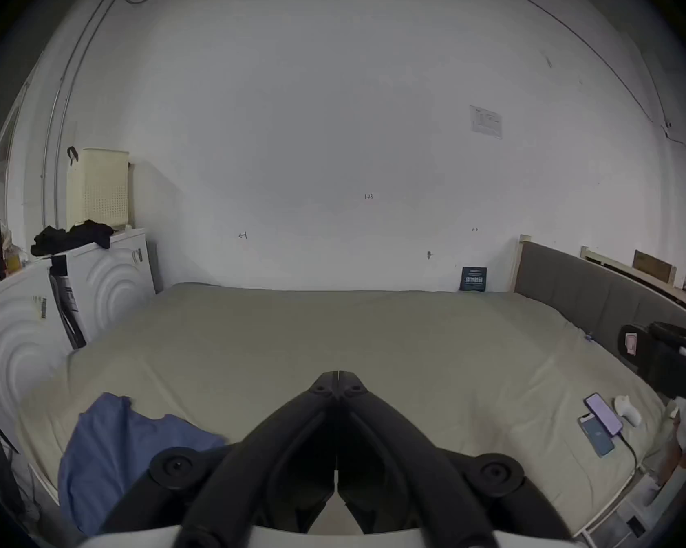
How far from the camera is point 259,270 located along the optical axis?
1179mm

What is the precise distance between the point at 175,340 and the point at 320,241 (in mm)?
786

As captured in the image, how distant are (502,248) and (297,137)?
1.29 meters

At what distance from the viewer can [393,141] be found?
100.1 cm

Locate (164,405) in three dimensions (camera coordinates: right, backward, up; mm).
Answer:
(-414, -372, -304)

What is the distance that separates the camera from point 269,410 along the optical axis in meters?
0.42

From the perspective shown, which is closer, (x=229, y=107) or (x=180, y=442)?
(x=180, y=442)

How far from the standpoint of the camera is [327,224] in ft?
3.67

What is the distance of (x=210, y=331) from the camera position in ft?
2.29

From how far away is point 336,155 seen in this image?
40.16 inches

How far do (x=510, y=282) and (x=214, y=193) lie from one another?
1797 mm

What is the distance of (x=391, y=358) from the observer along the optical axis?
2.035 feet

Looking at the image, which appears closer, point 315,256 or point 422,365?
point 422,365

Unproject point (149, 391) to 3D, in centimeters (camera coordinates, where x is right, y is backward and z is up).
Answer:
(-48.7, -39.6, -29.4)

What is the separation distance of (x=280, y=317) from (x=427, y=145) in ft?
3.48

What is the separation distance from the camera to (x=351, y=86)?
0.91m

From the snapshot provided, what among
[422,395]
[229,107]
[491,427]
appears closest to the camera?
[491,427]

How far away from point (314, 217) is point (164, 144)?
1.03 meters

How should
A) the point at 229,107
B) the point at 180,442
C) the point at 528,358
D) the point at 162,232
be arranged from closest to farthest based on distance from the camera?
the point at 180,442 < the point at 528,358 < the point at 229,107 < the point at 162,232

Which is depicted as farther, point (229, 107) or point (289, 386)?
point (229, 107)

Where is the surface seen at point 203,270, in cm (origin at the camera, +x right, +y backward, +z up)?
(-80.0, -117.1, 2.2)

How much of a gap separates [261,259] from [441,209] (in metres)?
0.98

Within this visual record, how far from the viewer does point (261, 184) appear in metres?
1.05
